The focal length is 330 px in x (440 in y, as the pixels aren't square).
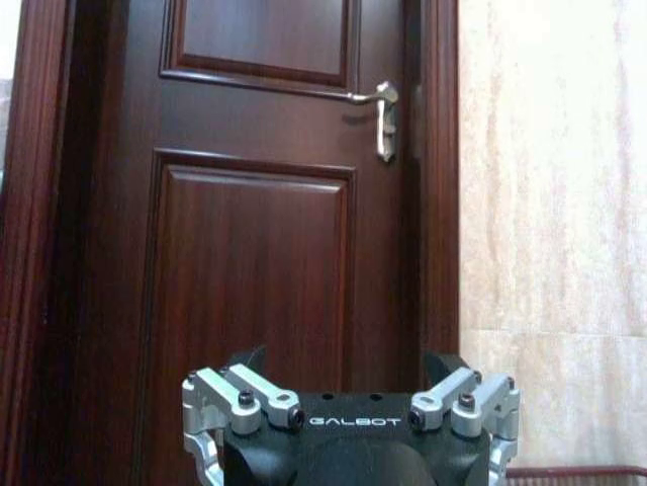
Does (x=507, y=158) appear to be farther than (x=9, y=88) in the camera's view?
Yes

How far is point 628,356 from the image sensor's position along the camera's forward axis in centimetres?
68.7

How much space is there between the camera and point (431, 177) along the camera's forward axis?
0.648 metres

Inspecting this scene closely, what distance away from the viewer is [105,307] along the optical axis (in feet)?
2.106

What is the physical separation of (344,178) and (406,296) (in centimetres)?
23.7

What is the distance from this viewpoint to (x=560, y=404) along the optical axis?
65.6cm

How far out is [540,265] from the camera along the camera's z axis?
2.234 ft

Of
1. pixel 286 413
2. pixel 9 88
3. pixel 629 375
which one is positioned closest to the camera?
pixel 286 413

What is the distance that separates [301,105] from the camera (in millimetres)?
736

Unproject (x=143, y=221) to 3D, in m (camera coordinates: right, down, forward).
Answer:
(-0.379, -0.042, 0.666)

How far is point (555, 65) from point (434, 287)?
49.1 cm

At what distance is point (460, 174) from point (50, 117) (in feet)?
2.513

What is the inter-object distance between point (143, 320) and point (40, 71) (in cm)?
37.3

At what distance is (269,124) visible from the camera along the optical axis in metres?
0.723

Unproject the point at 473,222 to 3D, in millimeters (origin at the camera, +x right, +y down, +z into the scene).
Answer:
(298, -40, 669)

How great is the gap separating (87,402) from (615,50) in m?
1.273

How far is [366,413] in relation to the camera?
0.123 m

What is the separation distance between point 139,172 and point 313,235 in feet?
1.233

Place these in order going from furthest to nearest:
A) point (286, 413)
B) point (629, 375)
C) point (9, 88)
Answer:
point (629, 375) > point (9, 88) > point (286, 413)

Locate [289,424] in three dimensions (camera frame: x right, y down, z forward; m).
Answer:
(-0.014, 0.047, 0.116)

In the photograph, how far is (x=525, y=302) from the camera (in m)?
0.669

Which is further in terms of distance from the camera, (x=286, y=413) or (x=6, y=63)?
(x=6, y=63)

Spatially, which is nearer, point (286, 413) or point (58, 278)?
point (286, 413)
